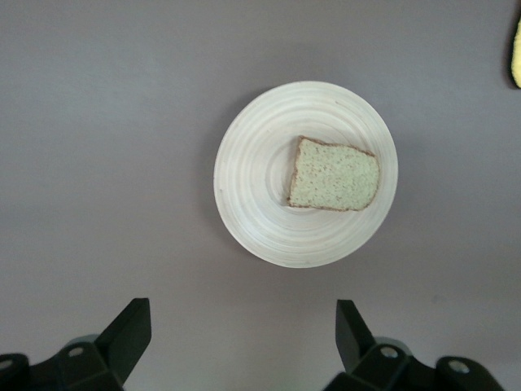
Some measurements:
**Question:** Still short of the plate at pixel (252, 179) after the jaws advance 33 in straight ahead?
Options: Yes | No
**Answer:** No

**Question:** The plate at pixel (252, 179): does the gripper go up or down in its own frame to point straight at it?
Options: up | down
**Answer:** up

